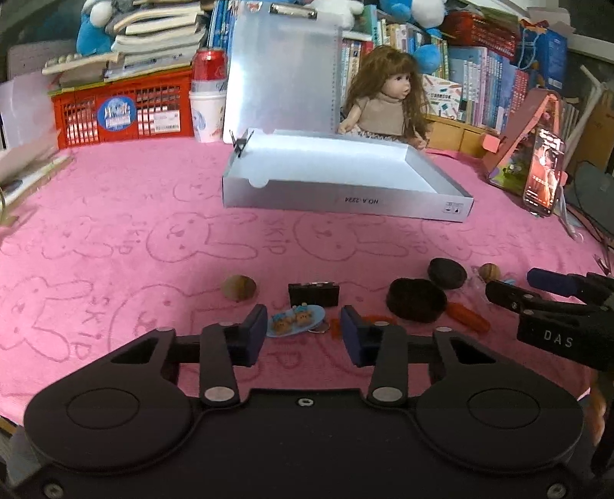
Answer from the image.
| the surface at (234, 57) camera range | 45.4 cm |
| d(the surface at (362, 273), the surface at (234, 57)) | 47.4 cm |
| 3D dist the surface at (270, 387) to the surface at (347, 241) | 15.9 cm |
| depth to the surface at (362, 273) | 23.3 cm |
